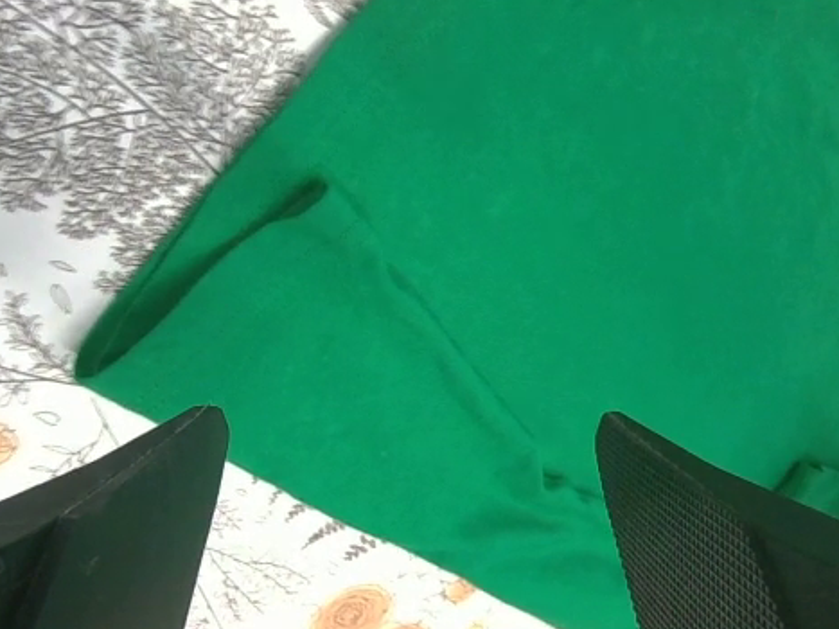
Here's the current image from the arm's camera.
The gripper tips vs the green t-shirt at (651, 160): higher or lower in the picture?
Lower
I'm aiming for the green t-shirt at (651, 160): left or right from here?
right
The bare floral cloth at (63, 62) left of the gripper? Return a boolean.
True
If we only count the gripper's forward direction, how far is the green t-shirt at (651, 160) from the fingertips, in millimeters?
130
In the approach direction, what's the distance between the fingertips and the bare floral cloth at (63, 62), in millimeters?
72
